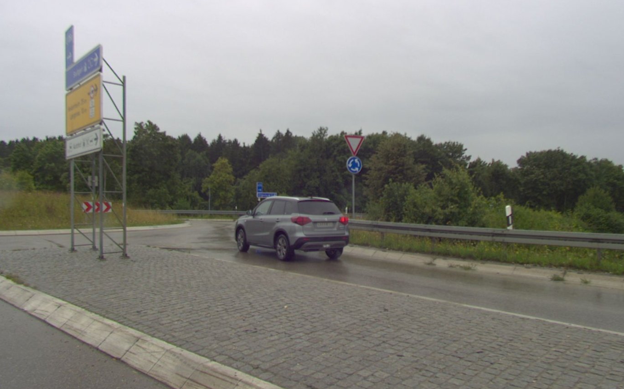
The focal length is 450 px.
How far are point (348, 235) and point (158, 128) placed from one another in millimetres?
52683

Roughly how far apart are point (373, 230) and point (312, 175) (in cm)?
4539

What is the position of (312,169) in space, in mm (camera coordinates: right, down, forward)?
(159, -3440, 63198)

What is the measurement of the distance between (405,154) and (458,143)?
47566 millimetres

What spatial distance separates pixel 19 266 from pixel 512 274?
976 cm

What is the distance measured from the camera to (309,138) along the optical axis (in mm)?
63772

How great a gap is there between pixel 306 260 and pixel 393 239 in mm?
3566

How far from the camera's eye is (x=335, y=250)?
11727mm

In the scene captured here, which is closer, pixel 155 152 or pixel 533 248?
pixel 533 248

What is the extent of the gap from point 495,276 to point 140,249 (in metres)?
8.64

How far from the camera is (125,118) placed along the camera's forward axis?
9497 millimetres

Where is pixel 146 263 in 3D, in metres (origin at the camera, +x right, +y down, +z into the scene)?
(-3.18, 1.29, 8.75)

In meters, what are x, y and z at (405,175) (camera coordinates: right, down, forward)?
(6.22, -1.19, 30.09)

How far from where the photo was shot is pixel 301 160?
61433mm

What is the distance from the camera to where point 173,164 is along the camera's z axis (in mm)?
58580

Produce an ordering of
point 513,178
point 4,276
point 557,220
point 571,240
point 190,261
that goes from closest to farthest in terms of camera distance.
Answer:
point 4,276
point 190,261
point 571,240
point 557,220
point 513,178

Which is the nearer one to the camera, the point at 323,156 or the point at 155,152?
the point at 155,152

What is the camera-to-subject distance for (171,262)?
29.2 ft

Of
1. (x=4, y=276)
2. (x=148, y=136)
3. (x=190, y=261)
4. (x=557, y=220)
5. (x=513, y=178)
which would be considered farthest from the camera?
(x=513, y=178)

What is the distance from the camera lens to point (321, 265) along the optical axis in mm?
10828

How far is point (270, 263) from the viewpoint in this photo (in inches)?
408

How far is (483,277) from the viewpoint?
11.0 meters

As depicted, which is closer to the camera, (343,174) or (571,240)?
(571,240)
